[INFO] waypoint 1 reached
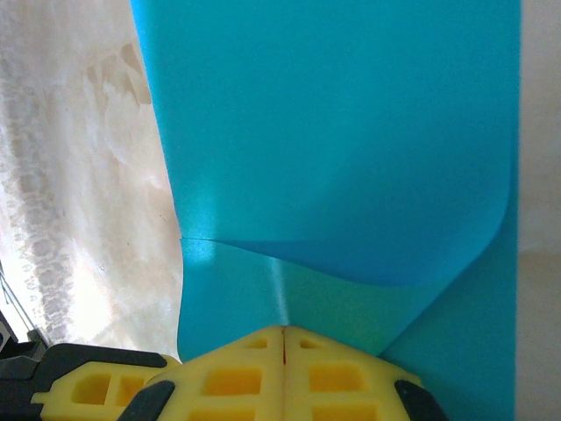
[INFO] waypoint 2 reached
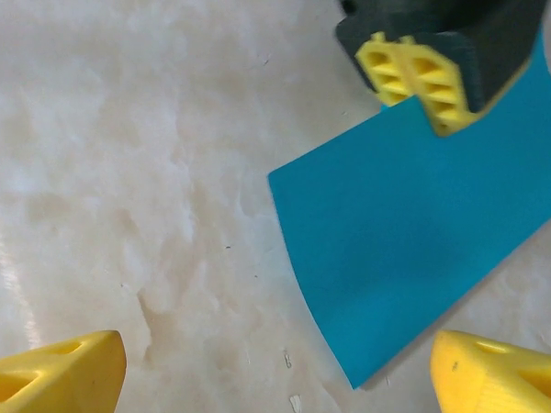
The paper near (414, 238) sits 15.4 centimetres from the camera.
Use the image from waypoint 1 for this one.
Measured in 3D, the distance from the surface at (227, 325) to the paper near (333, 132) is 7.4 centimetres.
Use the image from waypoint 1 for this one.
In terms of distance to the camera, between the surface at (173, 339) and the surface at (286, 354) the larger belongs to the surface at (173, 339).
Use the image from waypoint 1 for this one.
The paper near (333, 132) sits 6.9 centimetres from the camera.
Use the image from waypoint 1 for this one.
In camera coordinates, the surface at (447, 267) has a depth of 6.0 centimetres.
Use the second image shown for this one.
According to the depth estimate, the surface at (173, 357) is 13.4 centimetres from the camera.
